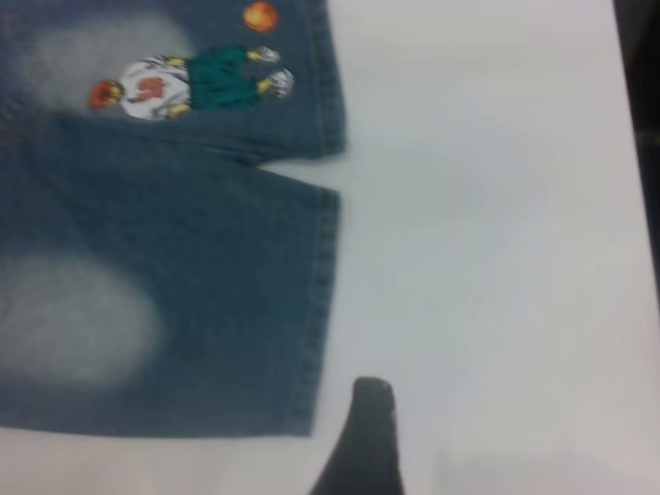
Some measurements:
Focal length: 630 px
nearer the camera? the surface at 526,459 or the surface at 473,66 The surface at 526,459
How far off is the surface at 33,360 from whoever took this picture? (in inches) About 18 inches
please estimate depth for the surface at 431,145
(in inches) About 20 inches
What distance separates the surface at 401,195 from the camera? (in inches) About 19 inches
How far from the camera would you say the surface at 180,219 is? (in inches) About 19 inches
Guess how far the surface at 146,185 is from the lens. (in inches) About 19 inches
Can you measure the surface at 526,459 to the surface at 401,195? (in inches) About 8 inches
